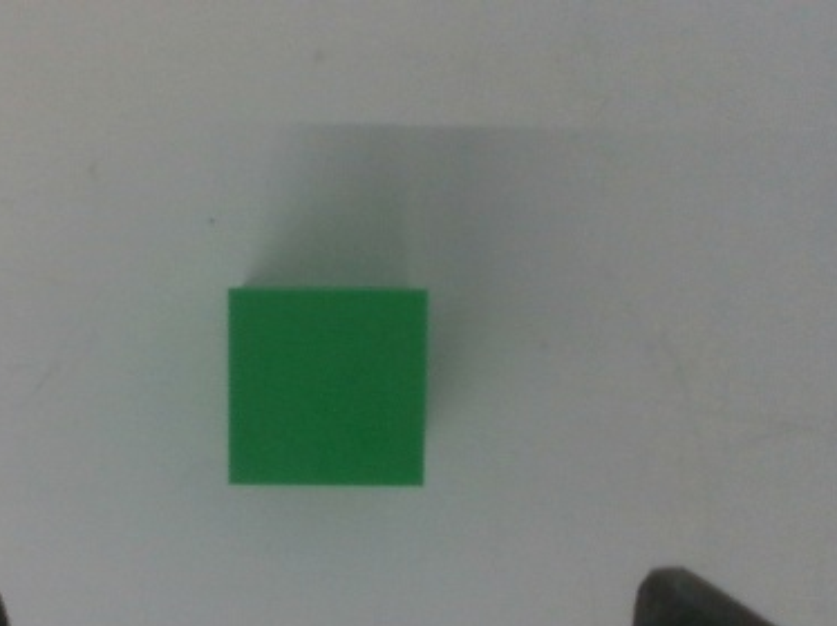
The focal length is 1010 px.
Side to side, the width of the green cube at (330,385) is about 4.8 cm.
